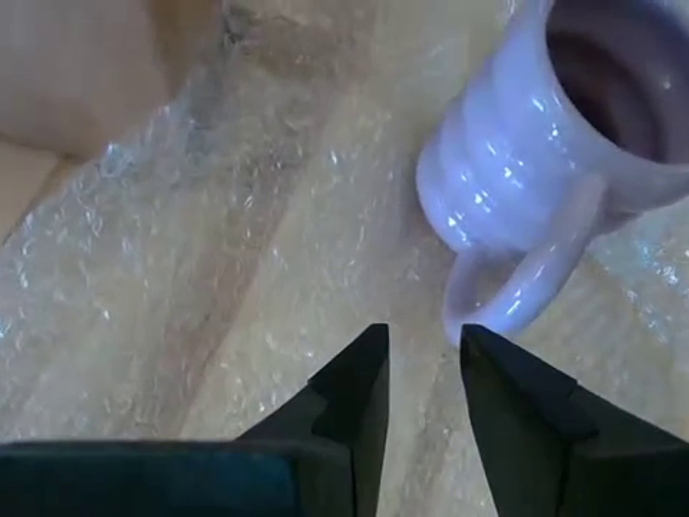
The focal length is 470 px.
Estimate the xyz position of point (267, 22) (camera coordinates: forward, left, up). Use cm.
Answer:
(24.3, 3.9, 12.1)

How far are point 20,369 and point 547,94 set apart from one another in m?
0.203

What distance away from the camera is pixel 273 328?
20.1 centimetres

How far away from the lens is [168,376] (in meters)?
0.187

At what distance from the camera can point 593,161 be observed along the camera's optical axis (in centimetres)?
13.3

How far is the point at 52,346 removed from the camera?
0.182 metres

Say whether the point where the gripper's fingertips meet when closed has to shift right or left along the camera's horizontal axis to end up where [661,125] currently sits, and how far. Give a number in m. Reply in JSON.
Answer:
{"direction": "right", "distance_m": 0.099}

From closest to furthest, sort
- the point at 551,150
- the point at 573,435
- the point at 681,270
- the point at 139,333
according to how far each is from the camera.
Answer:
the point at 573,435 → the point at 551,150 → the point at 139,333 → the point at 681,270

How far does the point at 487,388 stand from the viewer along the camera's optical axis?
0.085m

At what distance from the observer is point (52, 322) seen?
0.605 feet

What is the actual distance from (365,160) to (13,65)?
0.140 m

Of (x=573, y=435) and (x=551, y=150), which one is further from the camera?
(x=551, y=150)

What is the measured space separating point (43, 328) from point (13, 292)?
0.058ft

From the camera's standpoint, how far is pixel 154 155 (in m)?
0.211

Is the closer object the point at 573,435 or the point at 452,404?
the point at 573,435

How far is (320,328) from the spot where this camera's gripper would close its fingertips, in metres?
0.103

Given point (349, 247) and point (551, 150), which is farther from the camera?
point (349, 247)

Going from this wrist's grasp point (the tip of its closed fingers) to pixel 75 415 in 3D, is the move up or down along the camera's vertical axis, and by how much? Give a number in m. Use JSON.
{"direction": "down", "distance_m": 0.037}

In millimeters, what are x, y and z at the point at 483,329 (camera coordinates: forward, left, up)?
(99, -30, -15)

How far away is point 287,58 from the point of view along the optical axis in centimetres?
24.0

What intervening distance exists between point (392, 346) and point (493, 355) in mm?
128

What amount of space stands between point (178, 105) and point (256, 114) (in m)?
0.035

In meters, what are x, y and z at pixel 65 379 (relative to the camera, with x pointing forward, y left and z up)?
(0.180, 0.103, -0.045)

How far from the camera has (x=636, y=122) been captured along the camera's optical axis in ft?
0.561

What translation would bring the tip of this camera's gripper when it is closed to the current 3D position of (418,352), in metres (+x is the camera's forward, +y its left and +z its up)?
(0.104, -0.015, -0.023)

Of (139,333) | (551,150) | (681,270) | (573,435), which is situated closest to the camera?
(573,435)
